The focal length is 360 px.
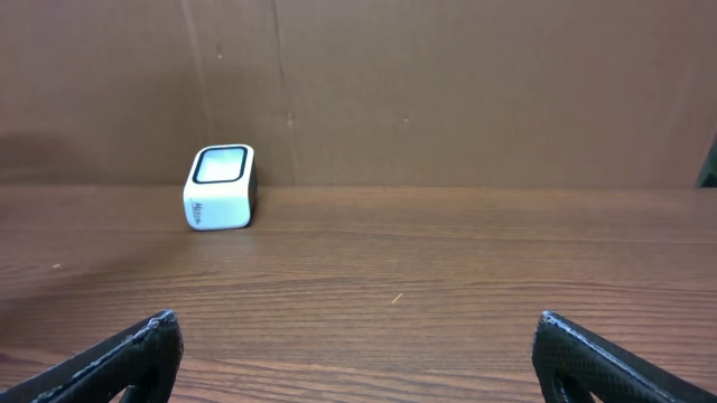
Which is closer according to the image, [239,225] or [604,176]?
[239,225]

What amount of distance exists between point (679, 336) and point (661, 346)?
0.088 feet

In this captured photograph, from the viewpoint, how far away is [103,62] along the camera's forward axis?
0.601 metres

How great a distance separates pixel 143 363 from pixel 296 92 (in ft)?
1.840

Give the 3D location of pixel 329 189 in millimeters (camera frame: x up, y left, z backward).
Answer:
(18, 44, -641)

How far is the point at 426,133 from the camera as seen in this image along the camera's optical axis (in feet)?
1.991

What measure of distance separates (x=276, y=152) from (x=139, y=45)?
10.82 inches

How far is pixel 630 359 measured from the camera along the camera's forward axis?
0.067 meters

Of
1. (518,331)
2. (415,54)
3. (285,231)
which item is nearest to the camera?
(518,331)

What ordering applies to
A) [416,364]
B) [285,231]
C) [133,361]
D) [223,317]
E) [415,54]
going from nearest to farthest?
[133,361], [416,364], [223,317], [285,231], [415,54]

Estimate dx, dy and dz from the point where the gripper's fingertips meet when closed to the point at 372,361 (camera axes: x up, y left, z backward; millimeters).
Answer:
(-103, -15, -216)

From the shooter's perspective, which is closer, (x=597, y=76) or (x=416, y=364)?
(x=416, y=364)

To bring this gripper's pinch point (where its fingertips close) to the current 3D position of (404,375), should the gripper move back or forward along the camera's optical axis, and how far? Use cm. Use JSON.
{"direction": "forward", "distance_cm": 20.3}

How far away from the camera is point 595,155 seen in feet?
1.961

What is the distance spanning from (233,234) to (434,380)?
13.22 inches

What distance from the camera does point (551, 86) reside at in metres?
0.556

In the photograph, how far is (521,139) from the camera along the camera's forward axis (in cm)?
59.7

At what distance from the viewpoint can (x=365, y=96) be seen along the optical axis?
588 mm

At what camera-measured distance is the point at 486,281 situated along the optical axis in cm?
40.3

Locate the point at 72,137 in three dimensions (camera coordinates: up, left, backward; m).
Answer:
(0.117, 0.527, -0.671)

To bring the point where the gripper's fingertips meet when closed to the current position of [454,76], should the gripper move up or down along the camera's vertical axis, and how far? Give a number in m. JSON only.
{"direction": "up", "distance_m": 0.226}

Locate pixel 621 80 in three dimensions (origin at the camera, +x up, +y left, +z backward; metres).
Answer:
(0.181, -0.401, -0.542)

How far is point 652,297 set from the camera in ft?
1.222

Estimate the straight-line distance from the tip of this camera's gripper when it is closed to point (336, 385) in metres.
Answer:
0.227

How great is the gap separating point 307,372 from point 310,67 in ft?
1.469

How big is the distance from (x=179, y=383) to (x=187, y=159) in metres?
0.465

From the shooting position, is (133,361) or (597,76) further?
(597,76)
